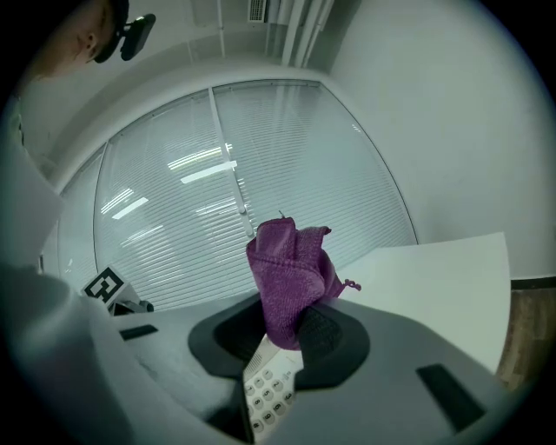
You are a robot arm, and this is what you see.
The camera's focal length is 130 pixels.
spatial distance the purple cloth at (286, 279) to the point at (244, 250) (centimetres) ... 51.7
estimated 3D distance, the point at (247, 177) to the point at (366, 176) (centimetres) ... 75.1
the point at (244, 250) camera depth (centimetres) ... 56.7
the point at (318, 103)–the point at (280, 137) distance (centimetres) ... 58.9
the purple cloth at (286, 279) depth estimate (centimetres) ... 8.3
the point at (288, 280) distance to camera (centimetres) ... 8.3
front-most of the point at (247, 177), the point at (318, 103) ... point at (247, 177)
depth of the point at (240, 214) (centimetres) ... 57.4
